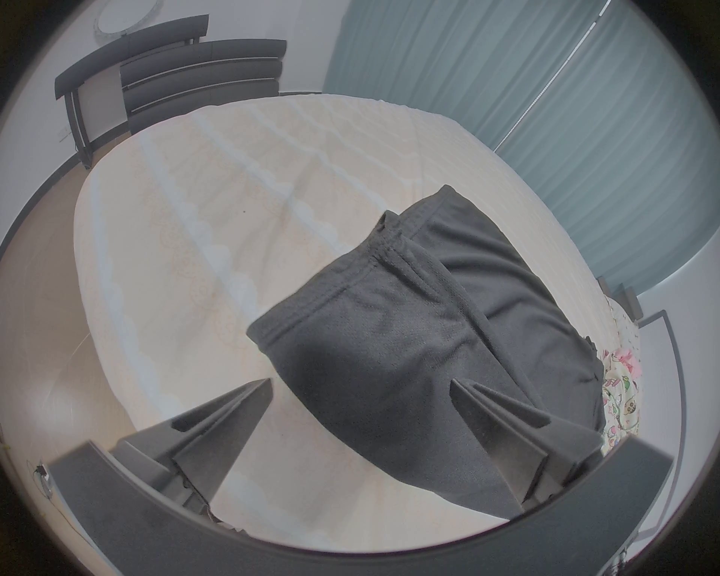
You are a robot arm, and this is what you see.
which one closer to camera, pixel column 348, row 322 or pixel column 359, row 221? Closer: pixel column 348, row 322
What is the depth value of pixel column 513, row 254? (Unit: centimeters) Looks like 23.3 centimetres.
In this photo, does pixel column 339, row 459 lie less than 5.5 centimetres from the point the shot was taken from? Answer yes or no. no
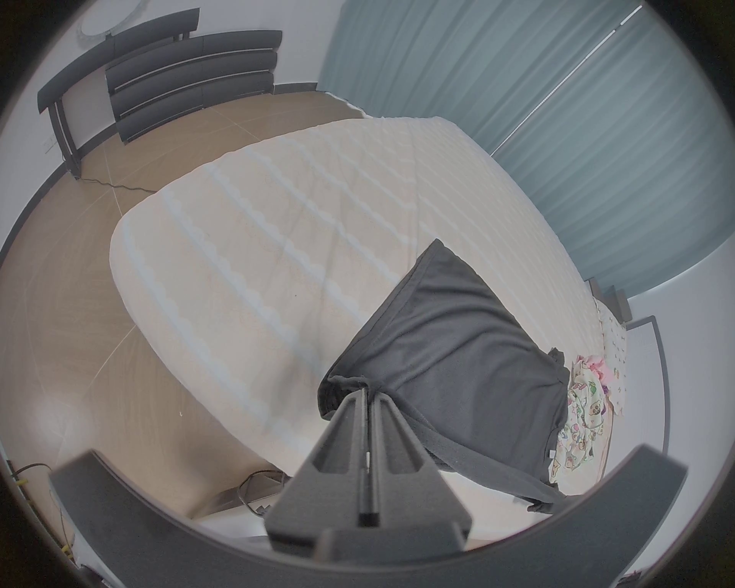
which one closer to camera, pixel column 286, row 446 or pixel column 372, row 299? Closer: pixel column 286, row 446
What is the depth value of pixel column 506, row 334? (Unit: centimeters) Looks like 33.3 centimetres.
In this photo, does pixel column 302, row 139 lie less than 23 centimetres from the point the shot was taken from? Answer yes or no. no
